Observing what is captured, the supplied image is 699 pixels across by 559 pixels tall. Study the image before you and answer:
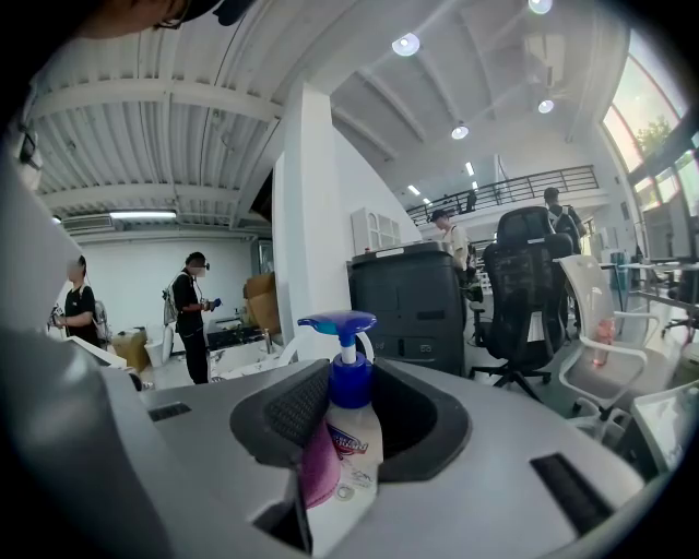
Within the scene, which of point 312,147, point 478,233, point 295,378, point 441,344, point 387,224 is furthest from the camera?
point 478,233

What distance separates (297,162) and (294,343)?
0.861 metres

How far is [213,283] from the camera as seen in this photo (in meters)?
2.867

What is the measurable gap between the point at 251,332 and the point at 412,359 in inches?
57.37

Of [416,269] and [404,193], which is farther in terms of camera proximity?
[404,193]

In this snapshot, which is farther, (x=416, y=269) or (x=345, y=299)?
(x=345, y=299)

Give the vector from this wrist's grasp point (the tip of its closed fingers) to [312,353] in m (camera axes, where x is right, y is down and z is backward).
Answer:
(-0.165, 0.290, -0.601)

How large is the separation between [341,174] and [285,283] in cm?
172.4

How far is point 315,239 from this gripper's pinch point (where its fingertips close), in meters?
0.678

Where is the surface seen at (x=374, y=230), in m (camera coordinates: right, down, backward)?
(0.319, -0.642, -2.170)

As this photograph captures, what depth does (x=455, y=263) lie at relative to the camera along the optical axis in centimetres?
70.3

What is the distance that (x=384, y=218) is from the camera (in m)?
2.427

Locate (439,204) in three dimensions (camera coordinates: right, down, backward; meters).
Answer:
(3.082, -2.550, -5.033)

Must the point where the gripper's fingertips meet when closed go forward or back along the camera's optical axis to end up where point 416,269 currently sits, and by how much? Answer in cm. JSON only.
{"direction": "forward", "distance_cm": 60.3}

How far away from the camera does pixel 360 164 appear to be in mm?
2501

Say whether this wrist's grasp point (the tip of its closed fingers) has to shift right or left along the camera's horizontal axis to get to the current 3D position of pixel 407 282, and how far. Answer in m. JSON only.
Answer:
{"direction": "right", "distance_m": 0.269}

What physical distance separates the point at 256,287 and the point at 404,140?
6.099 m

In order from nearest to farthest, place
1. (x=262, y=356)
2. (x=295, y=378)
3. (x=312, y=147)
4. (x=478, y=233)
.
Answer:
(x=295, y=378)
(x=312, y=147)
(x=262, y=356)
(x=478, y=233)

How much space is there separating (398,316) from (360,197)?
215.7 cm

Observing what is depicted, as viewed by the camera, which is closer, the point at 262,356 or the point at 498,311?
the point at 498,311

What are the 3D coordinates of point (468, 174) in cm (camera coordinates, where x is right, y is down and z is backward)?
(379.8, -337.3, -414.1)

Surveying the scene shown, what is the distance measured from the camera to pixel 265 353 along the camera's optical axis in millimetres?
1003

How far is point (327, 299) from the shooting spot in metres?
0.747

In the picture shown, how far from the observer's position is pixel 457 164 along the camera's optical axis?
405.4 centimetres

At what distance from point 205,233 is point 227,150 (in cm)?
212.3

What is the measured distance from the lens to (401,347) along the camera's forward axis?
0.745 m

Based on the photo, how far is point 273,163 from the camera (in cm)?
155.4
